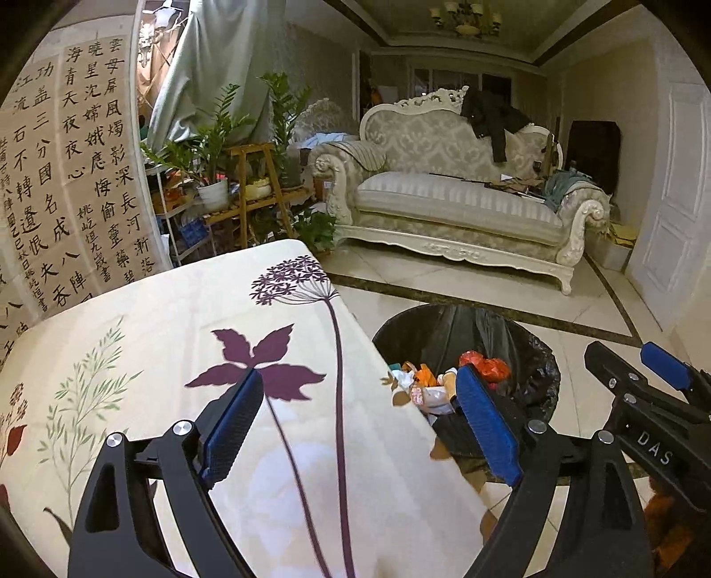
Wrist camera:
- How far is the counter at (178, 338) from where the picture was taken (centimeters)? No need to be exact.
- The depth is 27 cm.
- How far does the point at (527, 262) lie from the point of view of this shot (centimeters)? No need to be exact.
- Close to 139 cm.
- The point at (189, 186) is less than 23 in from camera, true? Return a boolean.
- False
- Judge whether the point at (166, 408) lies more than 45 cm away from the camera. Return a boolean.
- False
